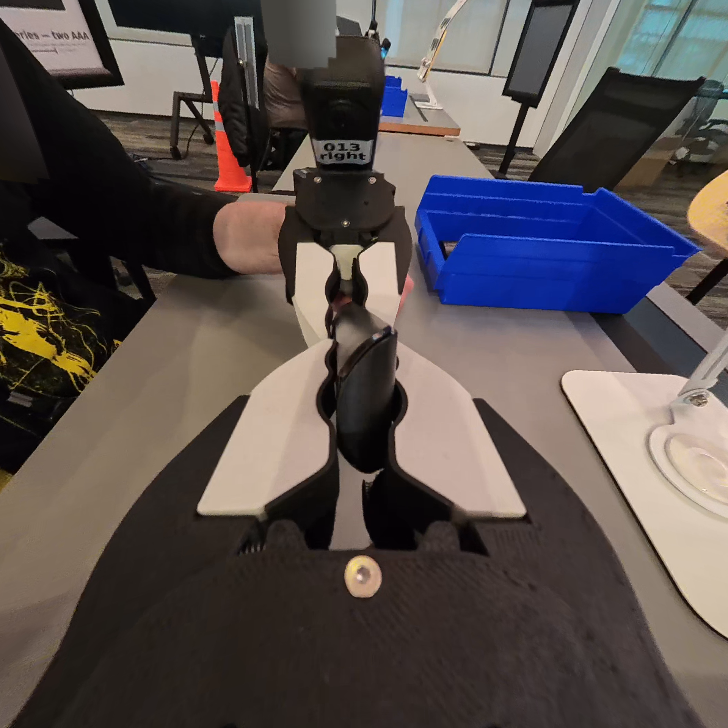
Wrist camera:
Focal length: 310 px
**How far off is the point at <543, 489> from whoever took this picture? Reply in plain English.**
Relative to the camera, the point at <543, 489> sits at a depth of 0.068 metres.

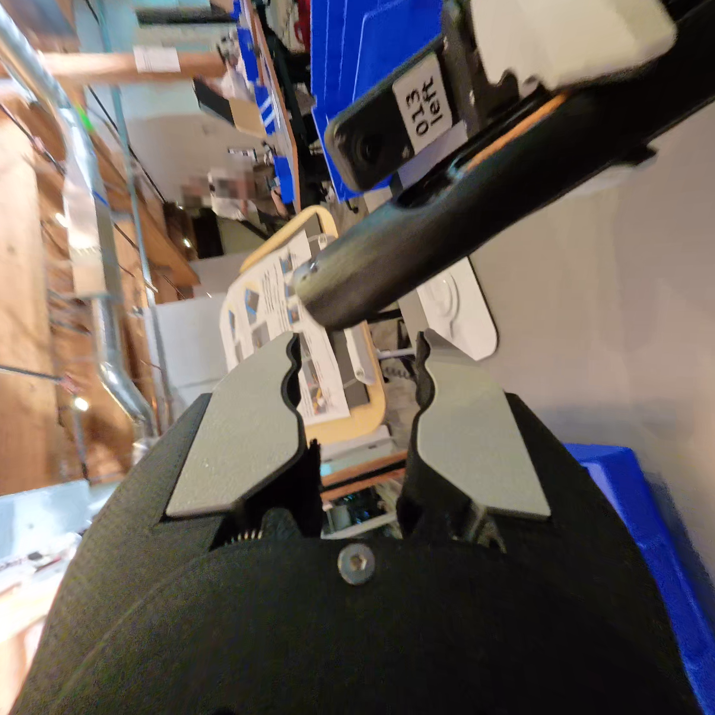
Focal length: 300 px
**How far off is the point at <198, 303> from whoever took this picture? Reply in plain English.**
Relative to the camera, the point at <198, 303> sits at a depth of 4.730 metres.

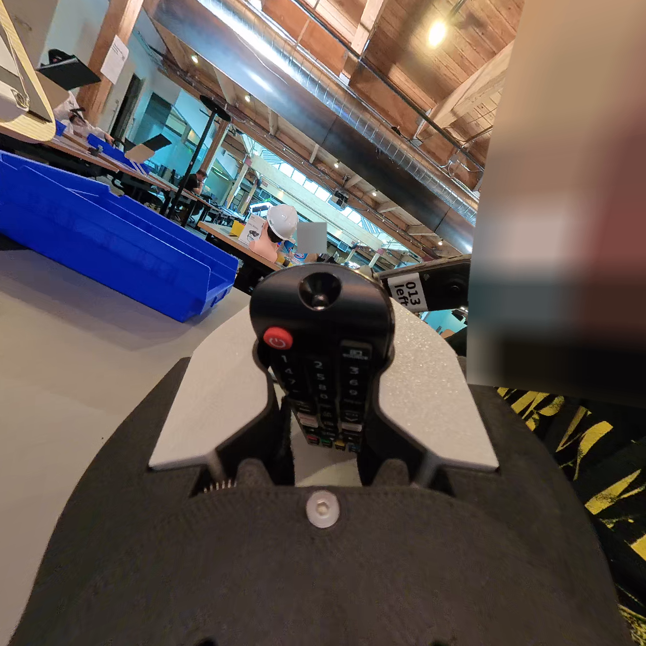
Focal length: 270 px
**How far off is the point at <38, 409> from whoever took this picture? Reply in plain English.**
Relative to the camera, the point at <38, 409> sits at a depth of 0.195 metres.

